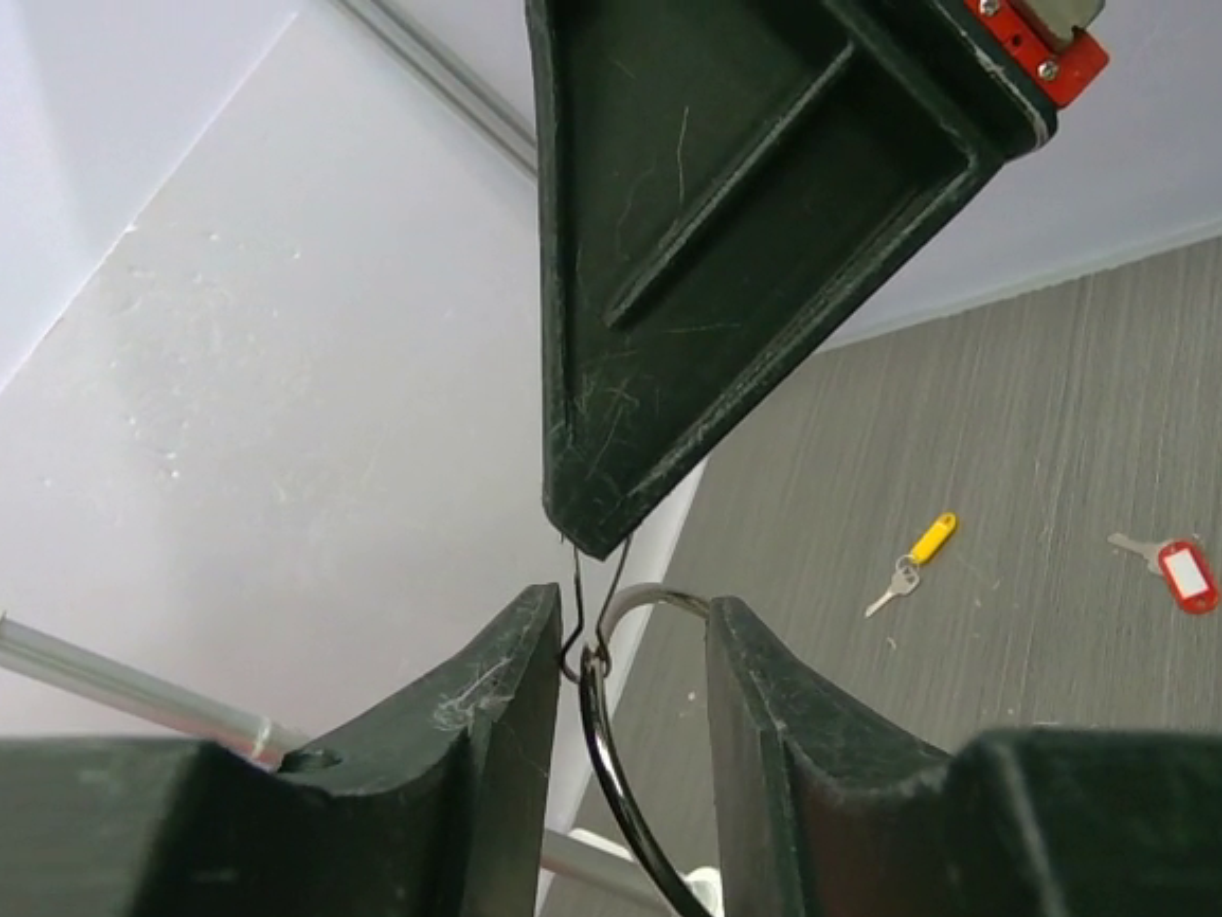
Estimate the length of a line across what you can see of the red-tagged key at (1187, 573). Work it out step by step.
True size ~ 4.6 cm
Endpoints: (1173, 543), (1205, 612)
Size in pixels = sqrt((1205 - 1173)**2 + (612 - 543)**2) = 76 px
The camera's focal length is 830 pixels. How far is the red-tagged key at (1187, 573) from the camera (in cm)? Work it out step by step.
Depth = focal length * true size / size in pixels = 830 * 4.6 / 76 = 50.2 cm
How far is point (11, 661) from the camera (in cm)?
35.7
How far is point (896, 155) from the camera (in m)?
0.110
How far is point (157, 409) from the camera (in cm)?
63.6
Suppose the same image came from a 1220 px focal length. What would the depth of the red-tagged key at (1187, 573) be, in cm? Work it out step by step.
Depth = focal length * true size / size in pixels = 1220 * 4.6 / 76 = 73.8 cm
